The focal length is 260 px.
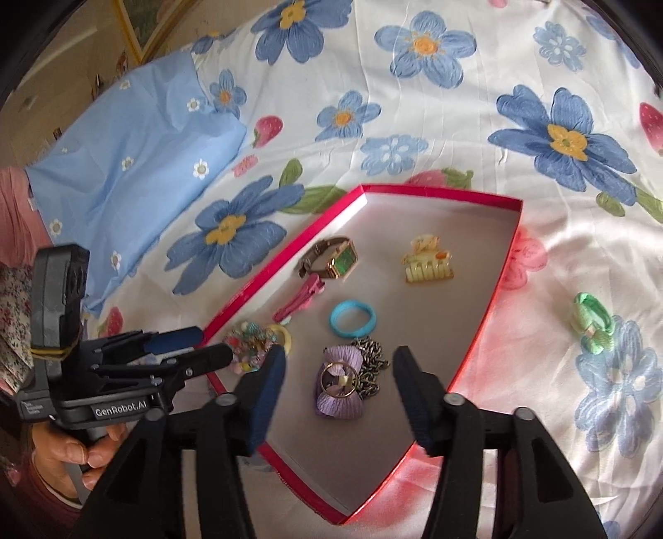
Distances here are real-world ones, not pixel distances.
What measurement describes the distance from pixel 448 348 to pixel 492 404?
0.050m

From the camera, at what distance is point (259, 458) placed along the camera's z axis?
140 millimetres

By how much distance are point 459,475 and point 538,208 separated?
267mm

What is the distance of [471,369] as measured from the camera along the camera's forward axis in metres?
0.143

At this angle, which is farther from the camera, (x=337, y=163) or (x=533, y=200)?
(x=337, y=163)

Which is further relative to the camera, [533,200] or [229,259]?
[229,259]

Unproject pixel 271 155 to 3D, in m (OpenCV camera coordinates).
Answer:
(-0.149, -0.295, 0.519)

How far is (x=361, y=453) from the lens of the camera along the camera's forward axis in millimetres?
129

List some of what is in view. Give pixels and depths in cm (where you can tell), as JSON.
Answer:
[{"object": "light blue pillow", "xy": [136, 166], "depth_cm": 52.4}, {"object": "watch", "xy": [332, 261], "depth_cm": 24.0}, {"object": "red-rimmed box", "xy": [499, 265]}, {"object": "green hair tie", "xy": [593, 322]}, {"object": "blue hair ring", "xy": [353, 318]}, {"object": "chain", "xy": [372, 366]}]

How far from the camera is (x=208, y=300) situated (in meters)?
0.302

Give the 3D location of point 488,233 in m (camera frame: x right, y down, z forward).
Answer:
(0.144, -0.049, 0.208)

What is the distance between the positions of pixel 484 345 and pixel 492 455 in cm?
7.5

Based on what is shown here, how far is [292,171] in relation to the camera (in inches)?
17.55

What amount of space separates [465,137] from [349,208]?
232 millimetres

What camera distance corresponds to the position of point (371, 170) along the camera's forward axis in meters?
0.378

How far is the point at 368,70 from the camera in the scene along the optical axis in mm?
358

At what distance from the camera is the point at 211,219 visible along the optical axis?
0.455 m

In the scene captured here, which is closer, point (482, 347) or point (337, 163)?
point (482, 347)
